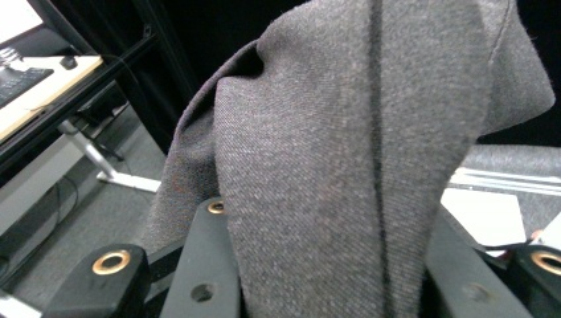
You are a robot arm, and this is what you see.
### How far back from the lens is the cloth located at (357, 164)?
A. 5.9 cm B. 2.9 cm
A

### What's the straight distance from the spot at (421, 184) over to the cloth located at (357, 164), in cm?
1.3 cm

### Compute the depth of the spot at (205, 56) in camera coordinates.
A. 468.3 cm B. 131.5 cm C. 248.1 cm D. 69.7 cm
B

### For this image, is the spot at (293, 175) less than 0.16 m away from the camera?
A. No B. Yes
B

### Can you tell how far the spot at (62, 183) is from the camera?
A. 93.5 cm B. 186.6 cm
B

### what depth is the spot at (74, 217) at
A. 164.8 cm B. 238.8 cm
A

